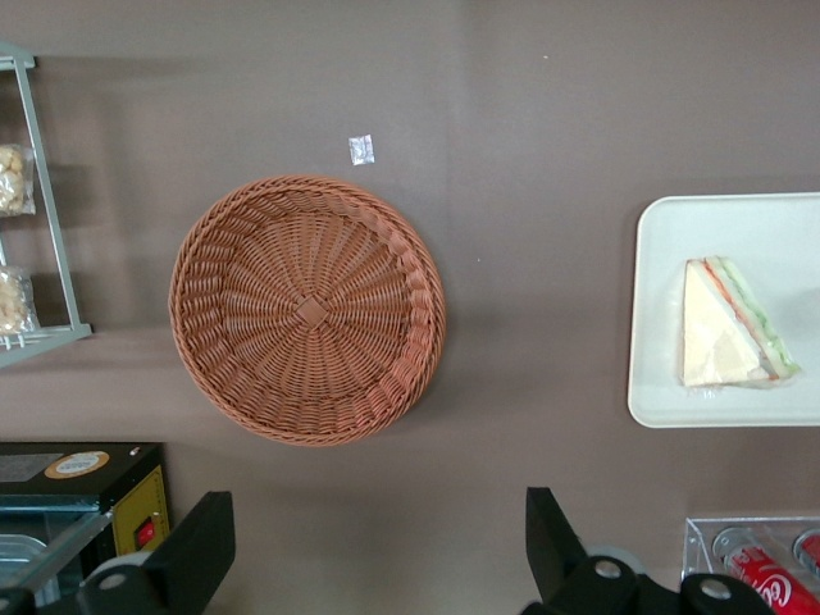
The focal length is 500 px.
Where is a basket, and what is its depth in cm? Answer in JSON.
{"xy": [309, 295], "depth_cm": 56.0}
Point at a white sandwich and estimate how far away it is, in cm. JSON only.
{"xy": [733, 346], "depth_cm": 49.7}
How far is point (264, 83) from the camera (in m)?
0.535
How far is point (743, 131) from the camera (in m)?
0.523
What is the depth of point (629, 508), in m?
0.612
